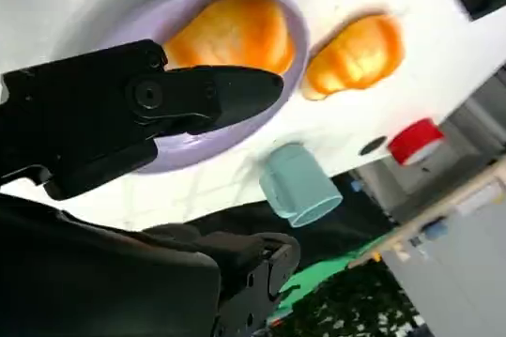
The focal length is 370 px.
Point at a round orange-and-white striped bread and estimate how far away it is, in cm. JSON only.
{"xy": [232, 34], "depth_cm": 24.8}
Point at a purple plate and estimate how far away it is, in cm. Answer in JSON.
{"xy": [130, 24], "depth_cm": 21.4}
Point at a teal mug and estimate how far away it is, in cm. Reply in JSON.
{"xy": [299, 180], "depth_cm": 50.9}
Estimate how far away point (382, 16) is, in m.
0.350
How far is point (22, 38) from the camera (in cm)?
21.1
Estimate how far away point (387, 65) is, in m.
0.372
